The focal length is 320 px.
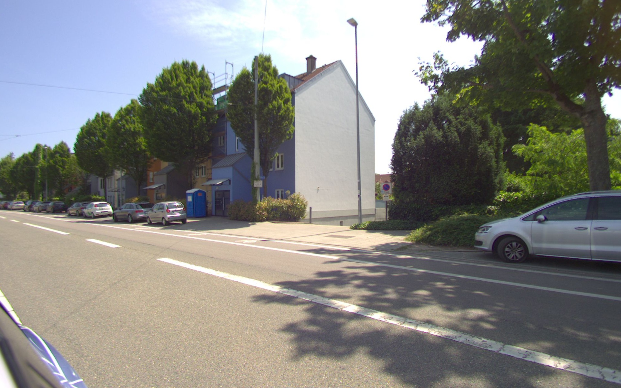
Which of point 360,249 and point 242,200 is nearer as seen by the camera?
point 360,249

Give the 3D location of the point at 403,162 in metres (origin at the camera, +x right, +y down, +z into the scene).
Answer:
(4.77, -1.45, 15.76)

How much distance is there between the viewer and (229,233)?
16.2 meters

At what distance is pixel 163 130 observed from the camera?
2580 cm

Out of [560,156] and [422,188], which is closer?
[560,156]

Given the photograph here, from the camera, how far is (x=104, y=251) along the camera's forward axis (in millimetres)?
9096

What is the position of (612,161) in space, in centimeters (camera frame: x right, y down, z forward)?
(862, -87, 906)

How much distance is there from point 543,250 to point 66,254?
475 inches

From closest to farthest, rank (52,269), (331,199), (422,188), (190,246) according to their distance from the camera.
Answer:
1. (52,269)
2. (190,246)
3. (422,188)
4. (331,199)

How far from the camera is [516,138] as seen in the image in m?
26.3

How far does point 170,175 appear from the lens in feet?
107

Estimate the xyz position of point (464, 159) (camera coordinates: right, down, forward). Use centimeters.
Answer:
(705, -143, 1431)

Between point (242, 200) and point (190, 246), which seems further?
point (242, 200)

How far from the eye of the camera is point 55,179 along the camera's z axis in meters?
53.6

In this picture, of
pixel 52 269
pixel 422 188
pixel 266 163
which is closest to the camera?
pixel 52 269

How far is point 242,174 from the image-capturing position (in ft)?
83.7

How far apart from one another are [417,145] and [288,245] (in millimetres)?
7854

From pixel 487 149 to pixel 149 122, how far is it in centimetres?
2470

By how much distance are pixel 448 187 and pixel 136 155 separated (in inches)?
1266

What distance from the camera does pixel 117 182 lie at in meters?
41.7

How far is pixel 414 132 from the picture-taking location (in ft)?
50.8

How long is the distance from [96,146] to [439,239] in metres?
44.1

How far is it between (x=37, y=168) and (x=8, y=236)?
59250 millimetres
